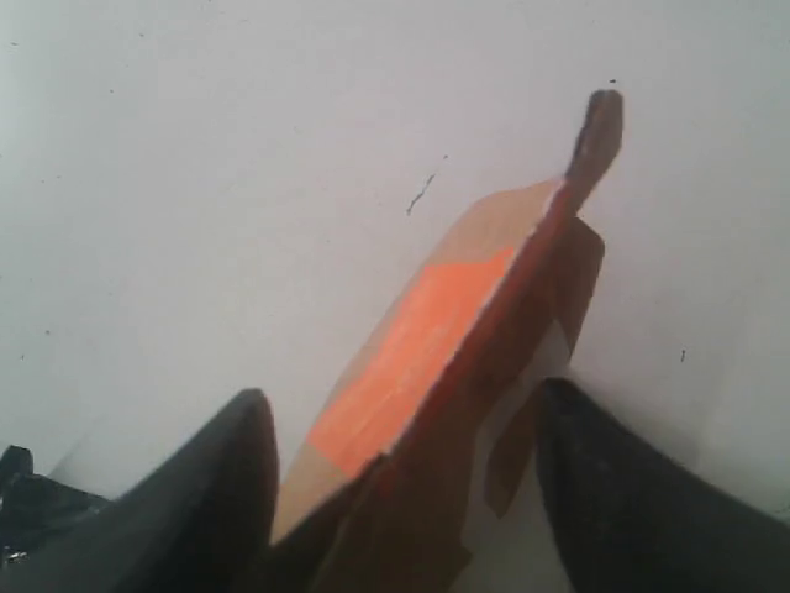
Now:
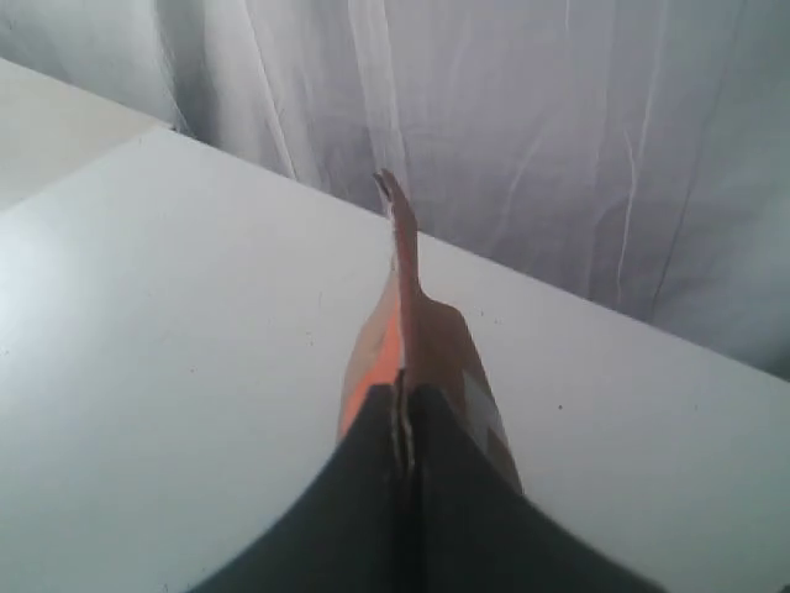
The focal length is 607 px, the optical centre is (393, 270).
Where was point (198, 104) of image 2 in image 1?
out of view
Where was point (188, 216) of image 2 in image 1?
out of view
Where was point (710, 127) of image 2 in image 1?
out of view
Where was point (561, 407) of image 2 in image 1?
[610, 79]
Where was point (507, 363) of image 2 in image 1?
[525, 20]
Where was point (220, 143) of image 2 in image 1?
out of view
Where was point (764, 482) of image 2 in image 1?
out of view
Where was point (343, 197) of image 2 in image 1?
out of view
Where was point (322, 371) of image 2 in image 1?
[229, 43]
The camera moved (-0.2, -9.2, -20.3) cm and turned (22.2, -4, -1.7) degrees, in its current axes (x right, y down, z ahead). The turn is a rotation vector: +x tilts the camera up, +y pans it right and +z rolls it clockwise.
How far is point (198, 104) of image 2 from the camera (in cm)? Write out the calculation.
Same point in image 1: out of view, so can't triangulate
Estimated depth ≈ 123.2 cm
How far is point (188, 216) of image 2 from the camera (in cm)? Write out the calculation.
Same point in image 1: out of view, so can't triangulate
Estimated depth ≈ 87.3 cm
